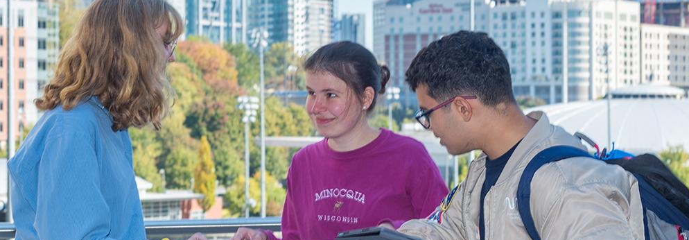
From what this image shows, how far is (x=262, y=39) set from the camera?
45340 mm

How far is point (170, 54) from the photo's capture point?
231 centimetres

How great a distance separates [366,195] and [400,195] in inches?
3.6

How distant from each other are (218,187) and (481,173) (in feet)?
156

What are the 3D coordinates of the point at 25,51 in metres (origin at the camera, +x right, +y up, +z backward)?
(-18.29, 3.92, -62.18)

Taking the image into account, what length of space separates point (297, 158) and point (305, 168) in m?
0.05

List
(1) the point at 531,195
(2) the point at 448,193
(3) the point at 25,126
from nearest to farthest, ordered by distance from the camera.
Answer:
1. (1) the point at 531,195
2. (2) the point at 448,193
3. (3) the point at 25,126

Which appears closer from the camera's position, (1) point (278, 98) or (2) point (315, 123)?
(2) point (315, 123)

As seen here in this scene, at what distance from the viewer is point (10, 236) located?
3.52m

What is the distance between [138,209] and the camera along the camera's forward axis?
2226mm

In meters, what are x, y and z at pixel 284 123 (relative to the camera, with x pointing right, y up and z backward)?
(-3.19, -0.17, -57.47)

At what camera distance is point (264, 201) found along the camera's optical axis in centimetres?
3795

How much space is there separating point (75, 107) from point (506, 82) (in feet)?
2.74

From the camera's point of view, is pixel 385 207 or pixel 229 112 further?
pixel 229 112

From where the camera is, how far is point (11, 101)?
17.6 meters

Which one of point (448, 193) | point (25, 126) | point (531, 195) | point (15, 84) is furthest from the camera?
point (15, 84)

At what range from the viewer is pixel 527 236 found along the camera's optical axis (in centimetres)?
196

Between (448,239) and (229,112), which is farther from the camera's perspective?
(229,112)

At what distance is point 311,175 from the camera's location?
2.87 meters

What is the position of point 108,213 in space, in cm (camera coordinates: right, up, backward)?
(-45, -18, -205)

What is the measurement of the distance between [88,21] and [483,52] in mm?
786

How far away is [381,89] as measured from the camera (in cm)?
299

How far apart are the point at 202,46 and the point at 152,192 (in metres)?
18.9
